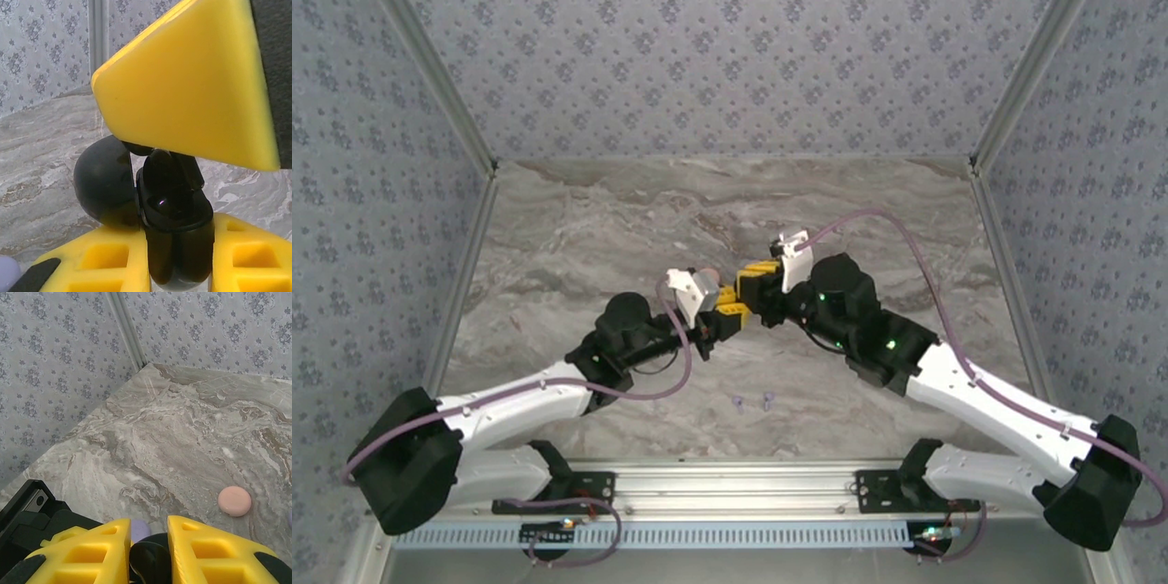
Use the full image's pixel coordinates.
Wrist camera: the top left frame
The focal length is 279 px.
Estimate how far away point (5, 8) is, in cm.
56.0
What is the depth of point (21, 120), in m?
0.60
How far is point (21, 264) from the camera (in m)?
0.32
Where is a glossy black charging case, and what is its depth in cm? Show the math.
Location: (173, 218)
Edges: (143, 224), (212, 212)
Size in the image = sqrt((212 - 143)**2 + (224 - 212)**2) = 70 px
True size ~ 1.9 cm
Distance = focal length * true size / size in the image = 279 * 1.9 / 70 = 7.6 cm
